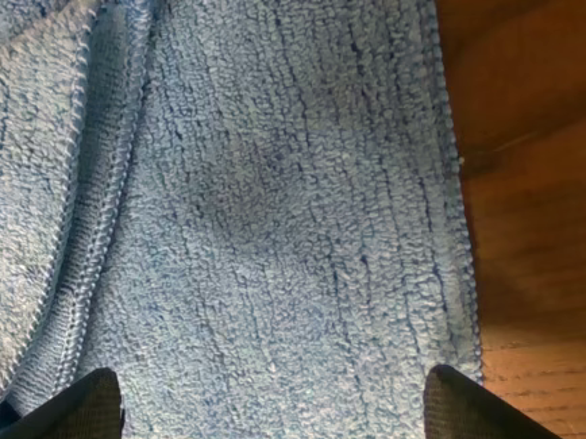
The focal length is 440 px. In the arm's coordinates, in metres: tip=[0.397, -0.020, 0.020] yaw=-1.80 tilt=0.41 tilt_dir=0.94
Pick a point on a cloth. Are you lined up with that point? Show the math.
Cloth: pixel (151, 201)
Where the gripper would land: (306, 340)
Gap right in the image ≈ -0.046 m
Gap up in the image ≈ 0.036 m
Image right, in the arm's axes = (cos(yaw), sin(yaw)) = (cos(-1.80), sin(-1.80)) = (-0.227, -0.974)
Image up, in the arm's axes = (-sin(yaw), cos(yaw)) = (0.974, -0.227)
Move = gap right × image right + gap up × image up = -0.046 × (-0.227, -0.974) + 0.036 × (0.974, -0.227) = (0.046, 0.037) m
Target = tip + move = (0.397, -0.020) + (0.046, 0.037) = (0.443, 0.017) m
Length of the move = √(0.046² + 0.037²) = 0.059 m
Lined up (within 0.02 m)? 0.059 ≥ 0.02, so no
